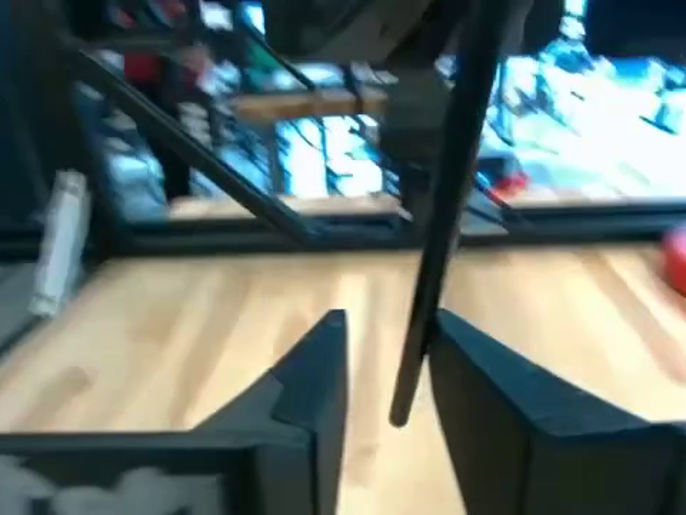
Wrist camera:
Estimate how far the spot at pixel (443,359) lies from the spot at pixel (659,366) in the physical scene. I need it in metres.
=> 0.31 metres
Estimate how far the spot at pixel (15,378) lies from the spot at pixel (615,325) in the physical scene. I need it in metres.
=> 0.48 metres
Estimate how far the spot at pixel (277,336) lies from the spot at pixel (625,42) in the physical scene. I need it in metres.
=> 0.32 metres
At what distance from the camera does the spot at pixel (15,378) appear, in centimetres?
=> 37 centimetres
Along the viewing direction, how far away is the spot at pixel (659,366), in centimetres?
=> 32 centimetres
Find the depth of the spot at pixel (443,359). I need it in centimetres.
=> 9 centimetres
